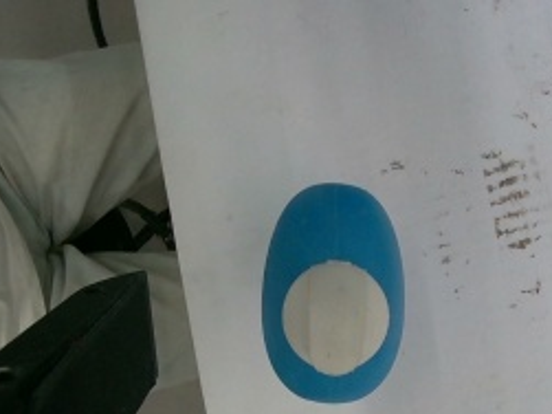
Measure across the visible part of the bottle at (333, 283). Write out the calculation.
Real size ≈ 8.2 cm
Edges: (333, 183), (333, 401)
Size in the image = 401 − 183 = 218 px
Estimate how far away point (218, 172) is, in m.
0.337
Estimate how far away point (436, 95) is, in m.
0.339
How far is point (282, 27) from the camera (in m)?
0.340
